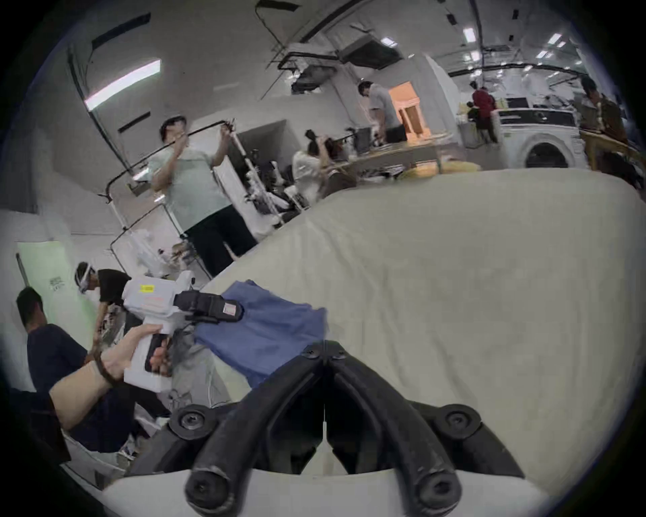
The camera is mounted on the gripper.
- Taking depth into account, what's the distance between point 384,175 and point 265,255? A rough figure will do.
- 268 cm
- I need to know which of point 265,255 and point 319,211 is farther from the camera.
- point 319,211
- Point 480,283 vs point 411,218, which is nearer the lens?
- point 480,283
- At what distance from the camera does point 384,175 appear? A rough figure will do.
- 276 cm
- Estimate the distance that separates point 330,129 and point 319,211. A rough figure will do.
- 514 cm
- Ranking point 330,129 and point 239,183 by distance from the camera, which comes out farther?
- point 330,129
